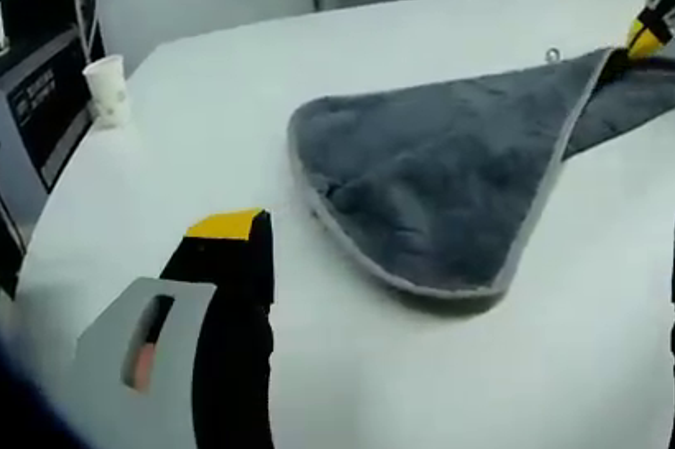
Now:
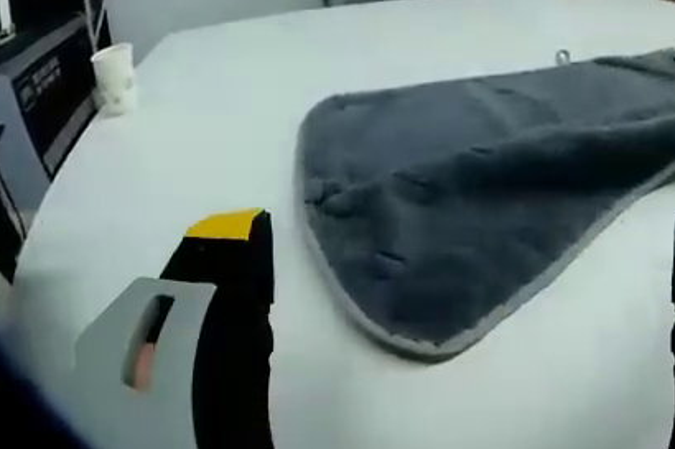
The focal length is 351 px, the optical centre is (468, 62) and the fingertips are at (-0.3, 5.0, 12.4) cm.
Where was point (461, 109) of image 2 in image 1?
[452, 110]
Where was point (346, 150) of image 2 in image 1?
[337, 152]
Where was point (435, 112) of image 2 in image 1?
[426, 114]
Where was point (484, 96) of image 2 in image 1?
[474, 96]
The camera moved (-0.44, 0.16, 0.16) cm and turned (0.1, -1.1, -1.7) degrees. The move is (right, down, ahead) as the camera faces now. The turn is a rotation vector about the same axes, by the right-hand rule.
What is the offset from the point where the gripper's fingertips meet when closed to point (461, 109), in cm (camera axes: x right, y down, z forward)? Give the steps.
Same point in image 1: (452, 110)
Lens distortion: small
Corrected for the turn = (452, 110) rotated by (-0.1, 1.1, 1.7) degrees = (457, 110)
Parallax in x = 457 - 461 = -4 px, too small to triangulate
Estimated depth ≈ 35.6 cm
Right of the camera = (x - centre x) · depth / focal length = (461 - 468) · 35.6 / 351 = -0.7 cm
Down from the camera = (y - centre y) · depth / focal length = (109 - 62) · 35.6 / 351 = 4.8 cm
Offset = (right, down, depth) - fingertips = (-0.7, 4.8, 35.6) - (-0.3, 5.0, 12.4) = (-0.4, -0.2, 23.2) cm
Between the fingers? no
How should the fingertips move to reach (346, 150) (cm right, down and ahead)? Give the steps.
Same point in image 1: (337, 152)
Lens distortion: small
Corrected for the turn = (337, 152) rotated by (-0.1, 1.1, 1.7) degrees = (342, 148)
Parallax in x = 342 - 346 = -4 px, too small to triangulate
Estimated depth ≈ 27.6 cm
Right of the camera ≈ -10.3 cm
Down from the camera ≈ 7.4 cm
Offset = (right, down, depth) - fingertips = (-10.3, 7.4, 27.6) - (-0.3, 5.0, 12.4) = (-10.0, 2.4, 15.2) cm
Between the fingers? no
